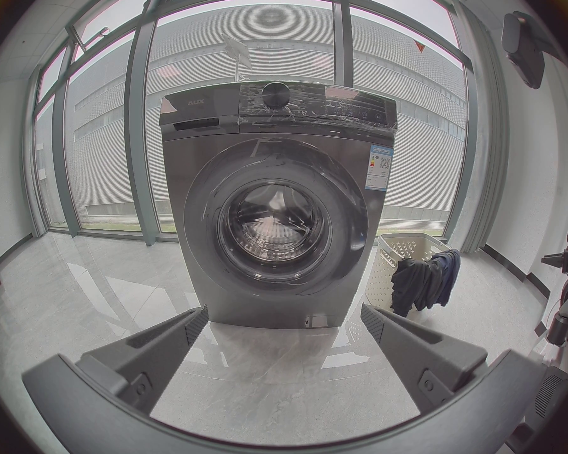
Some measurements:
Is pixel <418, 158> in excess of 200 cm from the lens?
No
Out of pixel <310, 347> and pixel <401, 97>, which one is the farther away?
Pixel <401, 97>
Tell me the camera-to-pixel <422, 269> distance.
48.7 cm
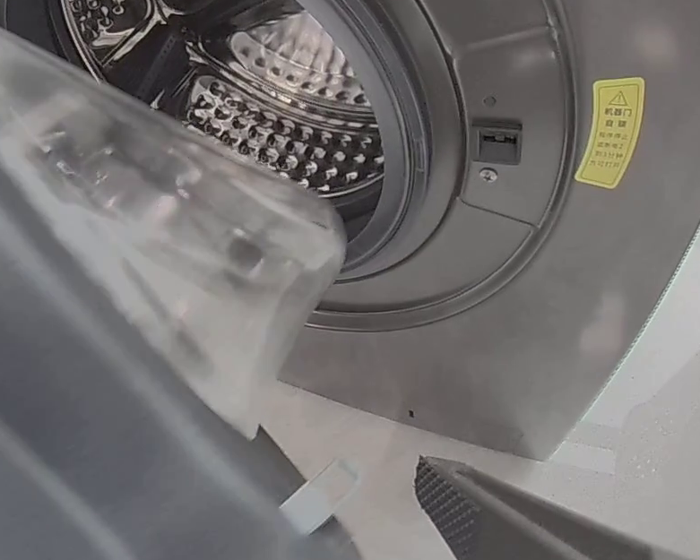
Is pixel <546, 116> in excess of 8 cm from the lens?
Yes
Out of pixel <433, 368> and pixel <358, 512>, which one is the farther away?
Pixel <358, 512>
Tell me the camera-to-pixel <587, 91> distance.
16.3 cm
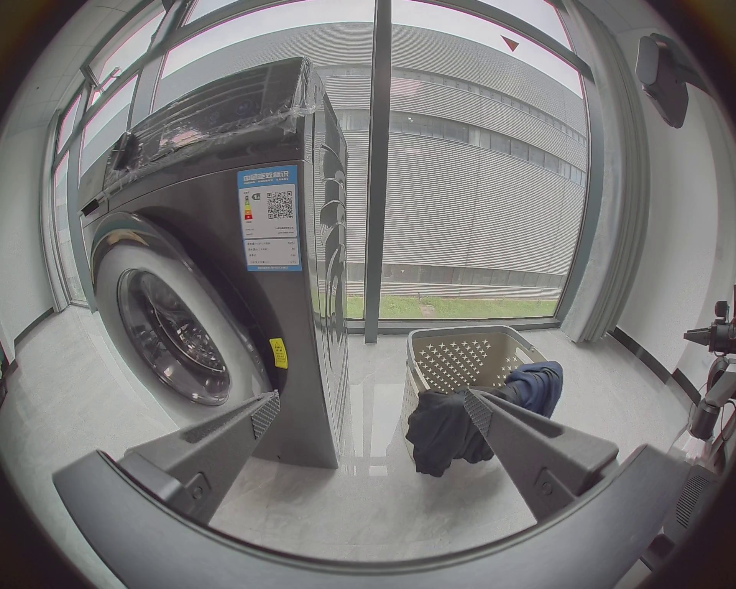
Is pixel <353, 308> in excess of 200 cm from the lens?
No
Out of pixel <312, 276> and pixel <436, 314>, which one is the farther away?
Pixel <436, 314>
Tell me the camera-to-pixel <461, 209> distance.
91.7 cm
